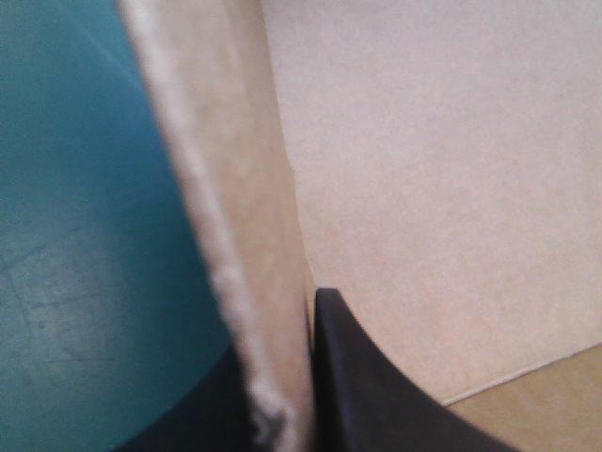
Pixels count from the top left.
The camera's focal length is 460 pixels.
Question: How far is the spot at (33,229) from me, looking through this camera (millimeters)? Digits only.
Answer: 195

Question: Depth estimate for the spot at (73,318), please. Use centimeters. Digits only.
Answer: 20

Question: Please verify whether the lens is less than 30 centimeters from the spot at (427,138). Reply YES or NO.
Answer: YES

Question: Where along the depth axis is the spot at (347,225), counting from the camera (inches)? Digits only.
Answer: 9

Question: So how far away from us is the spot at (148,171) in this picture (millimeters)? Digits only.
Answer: 197

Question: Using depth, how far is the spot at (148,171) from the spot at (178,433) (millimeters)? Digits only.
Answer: 149

